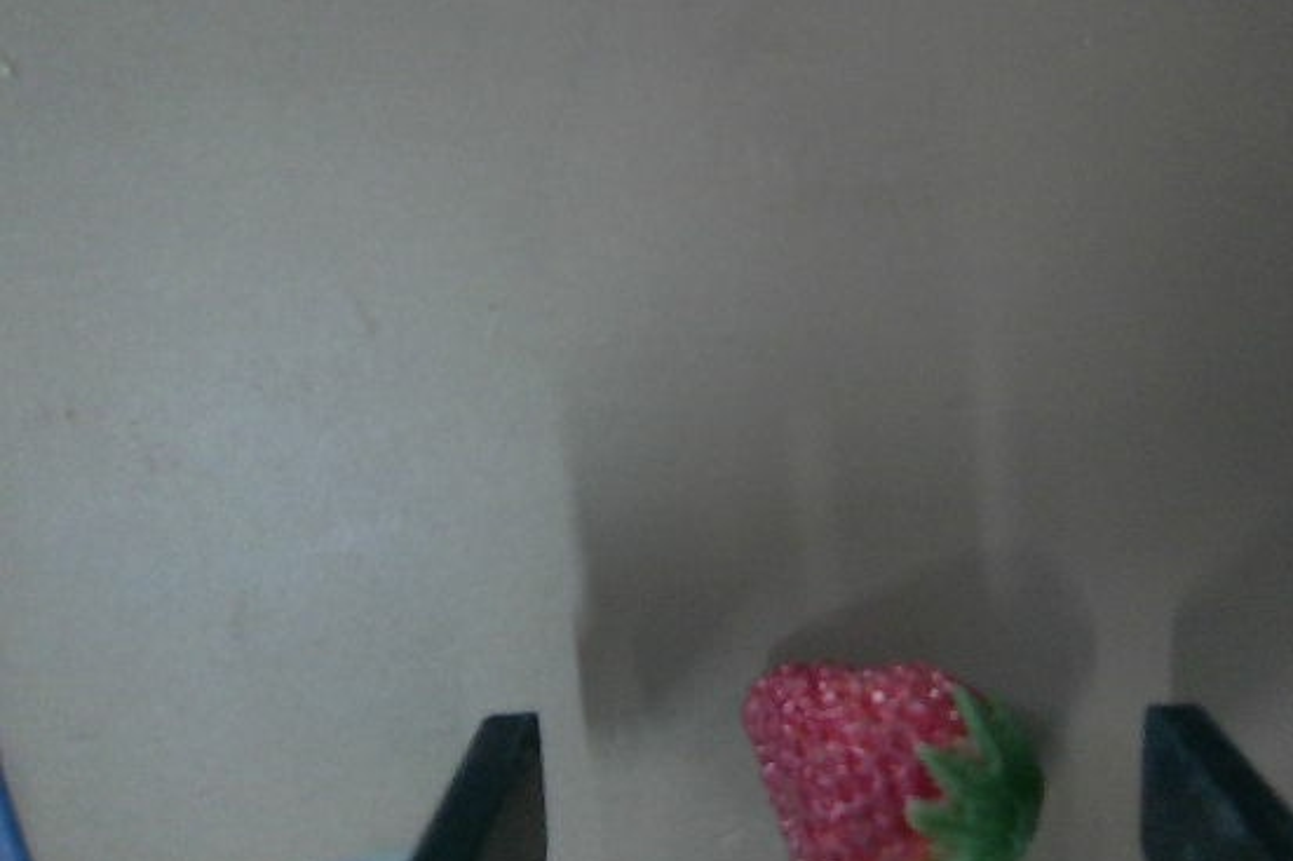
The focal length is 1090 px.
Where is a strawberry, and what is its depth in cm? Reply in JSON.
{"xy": [904, 784], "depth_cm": 13.5}
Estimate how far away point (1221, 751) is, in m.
0.130
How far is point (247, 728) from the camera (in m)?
0.158
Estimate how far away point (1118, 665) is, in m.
0.155
